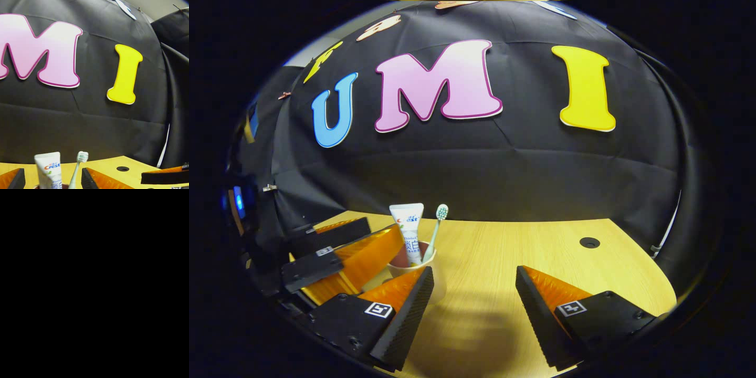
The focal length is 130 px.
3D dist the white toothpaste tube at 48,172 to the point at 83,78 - 14.8 inches
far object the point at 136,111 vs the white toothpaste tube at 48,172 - The point at 136,111
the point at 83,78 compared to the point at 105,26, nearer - The point at 83,78
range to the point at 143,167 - 17.8 inches
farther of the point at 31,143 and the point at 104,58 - The point at 104,58
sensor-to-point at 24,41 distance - 13.7 inches
